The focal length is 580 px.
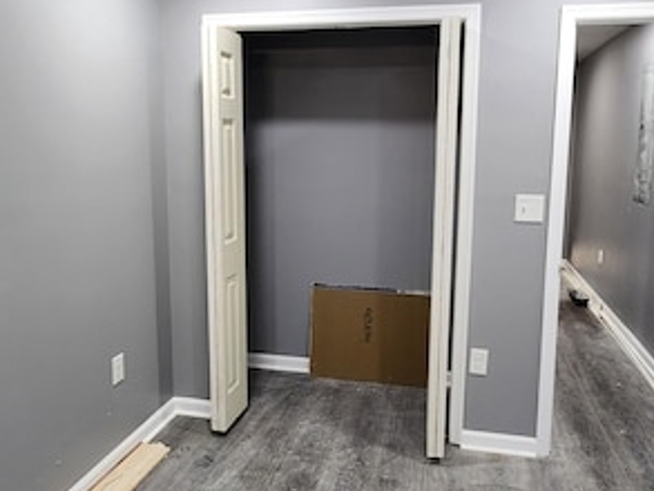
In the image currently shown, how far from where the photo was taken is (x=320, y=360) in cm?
364

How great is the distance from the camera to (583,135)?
621 cm

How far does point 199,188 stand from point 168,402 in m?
1.15

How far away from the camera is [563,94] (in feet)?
8.15

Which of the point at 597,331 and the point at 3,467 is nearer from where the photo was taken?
the point at 3,467

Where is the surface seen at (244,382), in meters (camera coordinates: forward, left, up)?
(3.17, 0.45, -0.73)

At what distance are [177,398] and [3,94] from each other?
1870 millimetres

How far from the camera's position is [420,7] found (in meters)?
2.56

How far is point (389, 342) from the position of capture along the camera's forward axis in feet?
11.6

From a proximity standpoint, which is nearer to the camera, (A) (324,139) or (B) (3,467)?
(B) (3,467)

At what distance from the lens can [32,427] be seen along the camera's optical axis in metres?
2.11

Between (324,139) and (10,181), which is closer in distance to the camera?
(10,181)

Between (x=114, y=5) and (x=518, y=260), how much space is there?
6.88 ft

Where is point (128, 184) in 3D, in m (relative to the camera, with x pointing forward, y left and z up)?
(2.61, 0.91, 0.29)

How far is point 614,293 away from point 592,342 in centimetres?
60

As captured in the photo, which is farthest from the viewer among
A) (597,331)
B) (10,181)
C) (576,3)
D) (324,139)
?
(597,331)

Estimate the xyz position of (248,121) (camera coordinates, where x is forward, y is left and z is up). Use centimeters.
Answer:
(350, 48, 77)

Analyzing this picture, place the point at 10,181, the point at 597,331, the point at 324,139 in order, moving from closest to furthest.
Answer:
the point at 10,181 → the point at 324,139 → the point at 597,331

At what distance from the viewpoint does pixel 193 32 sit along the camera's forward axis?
2796 millimetres

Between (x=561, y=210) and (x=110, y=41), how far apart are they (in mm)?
2080

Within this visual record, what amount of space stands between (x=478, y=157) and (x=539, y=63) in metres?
0.47

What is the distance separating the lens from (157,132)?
2.82 meters

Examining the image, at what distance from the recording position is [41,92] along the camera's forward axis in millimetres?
2017
